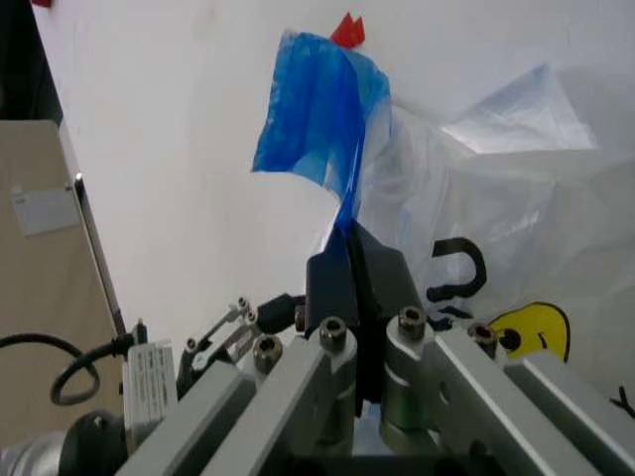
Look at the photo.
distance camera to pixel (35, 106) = 348 cm.
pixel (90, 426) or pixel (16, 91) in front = Pixel (90, 426).
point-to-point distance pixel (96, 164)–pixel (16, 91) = 391 cm.
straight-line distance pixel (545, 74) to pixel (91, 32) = 88 cm.
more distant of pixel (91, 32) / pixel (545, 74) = Pixel (91, 32).
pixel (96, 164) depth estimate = 80 cm.
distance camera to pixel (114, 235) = 79 cm.
